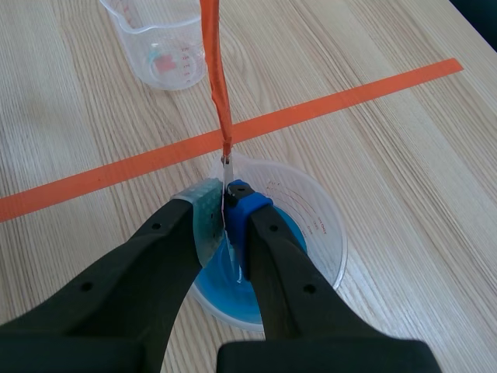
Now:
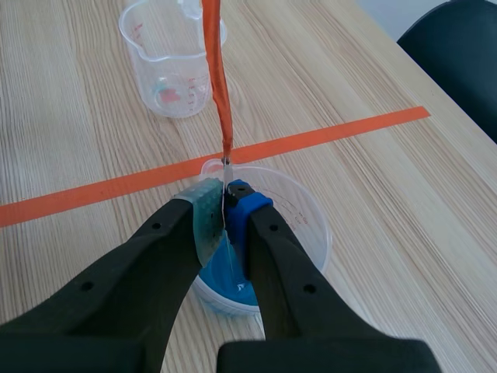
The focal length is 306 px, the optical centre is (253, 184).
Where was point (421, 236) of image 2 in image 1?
[443, 213]
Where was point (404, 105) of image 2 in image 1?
[432, 58]
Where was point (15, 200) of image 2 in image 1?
[12, 193]
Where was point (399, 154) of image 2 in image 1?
[424, 119]
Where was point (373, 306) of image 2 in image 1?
[387, 291]
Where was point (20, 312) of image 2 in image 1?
[29, 307]
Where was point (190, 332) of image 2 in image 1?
[196, 322]
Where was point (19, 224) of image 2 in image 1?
[19, 218]
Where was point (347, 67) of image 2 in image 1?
[367, 15]
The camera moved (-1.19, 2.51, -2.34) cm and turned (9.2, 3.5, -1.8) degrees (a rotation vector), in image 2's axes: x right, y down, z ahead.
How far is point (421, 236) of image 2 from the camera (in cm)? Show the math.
Match in image 1: (443, 213)
Lens distortion: small
With the camera's turn undone = (443, 213) rotated by (-9.2, -3.5, 1.8) degrees = (421, 268)
Parallax in y = 268 - 236 = 32 px
Pixels from centre = 268 - 184 = 84 px
Depth = (focal length × move down - pixels from centre × move ahead) / parallax = (306 × 2.51 - 84 × (-2.34)) / 32 = (768.06 - (-196.56)) / 32 = 964.62 / 32 = 30.1 cm
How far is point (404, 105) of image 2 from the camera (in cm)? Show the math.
Match in image 1: (432, 58)
Lens distortion: small
With the camera's turn undone = (432, 58) rotated by (-9.2, -3.5, 1.8) degrees = (403, 120)
Parallax in y = 120 - 105 = 15 px
Pixels from centre = 120 - 184 = -64 px
Depth = (focal length × move down - pixels from centre × move ahead) / parallax = (306 × 2.51 - (-64) × (-2.34)) / 15 = (768.06 - 149.76) / 15 = 618.3 / 15 = 41.2 cm
